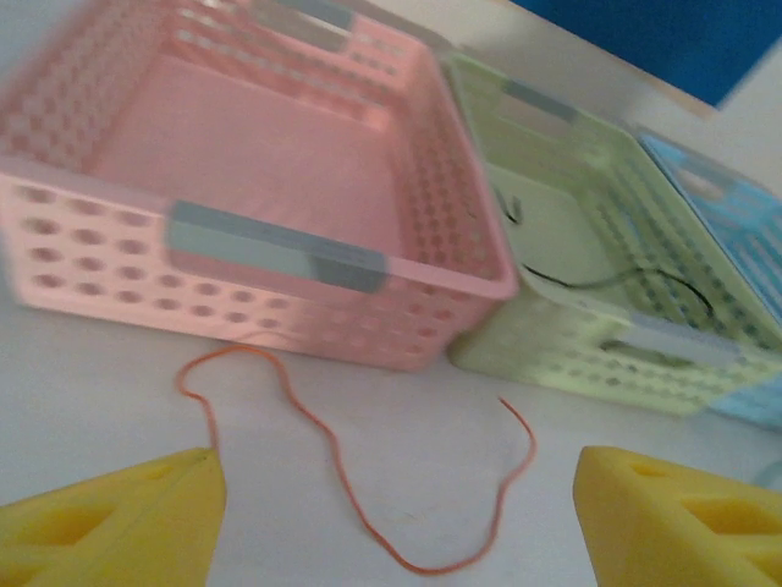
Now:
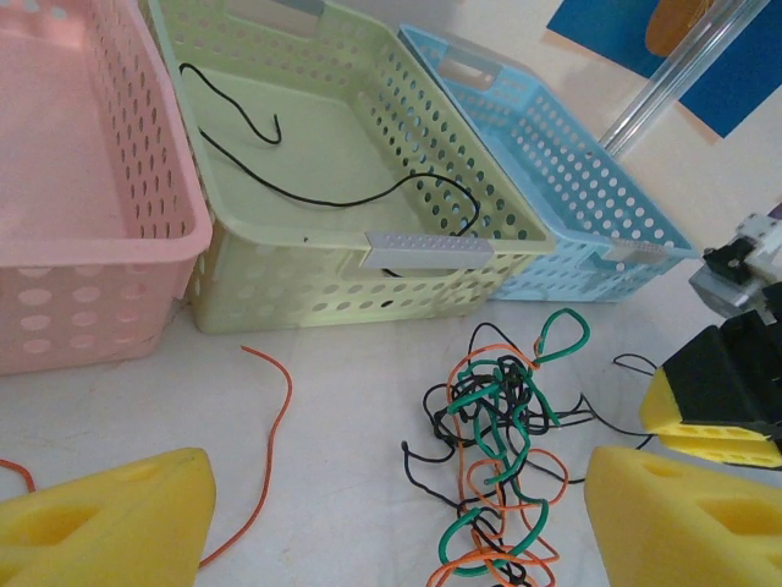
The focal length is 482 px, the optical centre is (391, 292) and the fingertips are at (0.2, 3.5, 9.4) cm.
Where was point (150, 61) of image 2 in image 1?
[464, 147]
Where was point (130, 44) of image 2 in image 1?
[443, 133]
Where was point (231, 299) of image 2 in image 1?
[491, 341]
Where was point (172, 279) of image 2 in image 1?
[472, 313]
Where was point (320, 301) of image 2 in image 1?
[559, 363]
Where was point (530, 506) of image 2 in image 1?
out of view
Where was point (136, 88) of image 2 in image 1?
[445, 166]
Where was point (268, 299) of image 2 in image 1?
[520, 349]
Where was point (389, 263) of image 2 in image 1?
[642, 342]
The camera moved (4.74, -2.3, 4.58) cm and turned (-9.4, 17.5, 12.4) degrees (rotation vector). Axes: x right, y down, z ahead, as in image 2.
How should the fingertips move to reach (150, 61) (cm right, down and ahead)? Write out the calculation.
Same point in image 1: (464, 147)
Lens distortion: small
Corrected for the turn = (464, 147) rotated by (9.4, -17.5, -12.4) degrees = (272, 56)
Parallax in x = 272 - 150 = 122 px
Pixels from centre = 272 - 391 = -119 px
Depth = (focal length * move right - pixels from centre * move ahead) / parallax = (482 * 4.74 - (-119) * 4.58) / 122 = (2284.68 - (-545.02)) / 122 = 2829.7 / 122 = 23.2 cm
Right of the camera: about -11.8 cm
Down from the camera: about -11.2 cm
Offset = (right, down, depth) - fingertips = (-11.8, -11.2, 23.2) - (0.2, 3.5, 9.4) = (-12.0, -14.7, 13.8) cm
Is that point where the fingertips would close? no
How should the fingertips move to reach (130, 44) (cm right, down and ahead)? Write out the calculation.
Same point in image 1: (443, 133)
Lens distortion: small
Corrected for the turn = (443, 133) rotated by (9.4, -17.5, -12.4) degrees = (245, 42)
Parallax in x = 245 - 130 = 115 px
Pixels from centre = 245 - 391 = -146 px
Depth = (focal length * move right - pixels from centre * move ahead) / parallax = (482 * 4.74 - (-146) * 4.58) / 115 = (2284.68 - (-668.68)) / 115 = 2953.36 / 115 = 25.7 cm
Right of the camera: about -14.1 cm
Down from the camera: about -13.4 cm
Offset = (right, down, depth) - fingertips = (-14.1, -13.4, 25.7) - (0.2, 3.5, 9.4) = (-14.3, -16.9, 16.3) cm
Is that point where the fingertips would close? no
